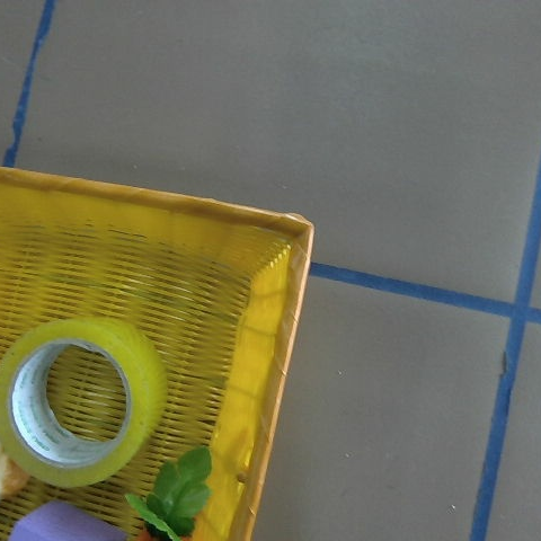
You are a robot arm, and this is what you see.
For my lab report, what is the width of the tape?
=> 4.2 in
How far is the tape from where the picture was taken?
=> 13.4 in
